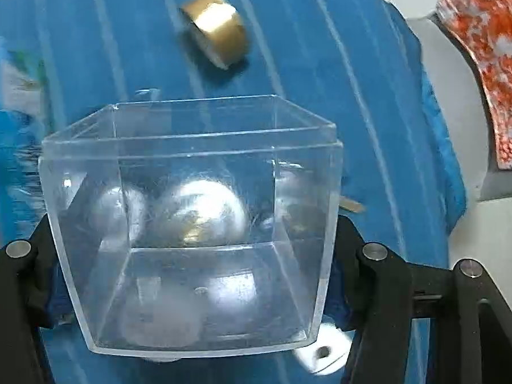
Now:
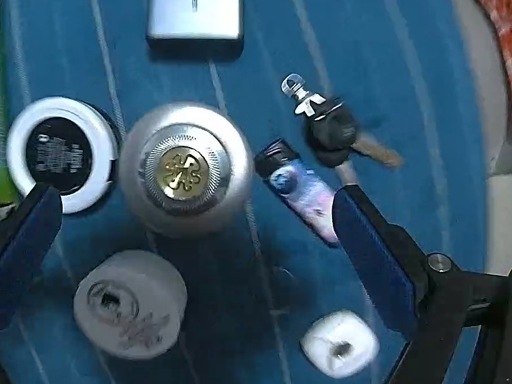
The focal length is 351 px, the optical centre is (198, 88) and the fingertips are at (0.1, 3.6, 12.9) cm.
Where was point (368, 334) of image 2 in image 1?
[345, 338]
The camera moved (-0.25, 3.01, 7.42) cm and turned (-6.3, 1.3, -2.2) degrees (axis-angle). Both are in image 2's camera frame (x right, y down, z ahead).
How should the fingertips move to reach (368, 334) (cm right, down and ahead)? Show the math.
Match in image 1: (345, 338)
Lens distortion: too large to triangulate
Depth ≈ 17.3 cm
Right of the camera ≈ 11.5 cm
Down from the camera ≈ 16.6 cm
From the fingertips = (right, down, depth) − fingertips = (11.5, 16.6, 17.3) − (0.1, 3.6, 12.9) = (11.4, 13.0, 4.4) cm
Between the fingers? no
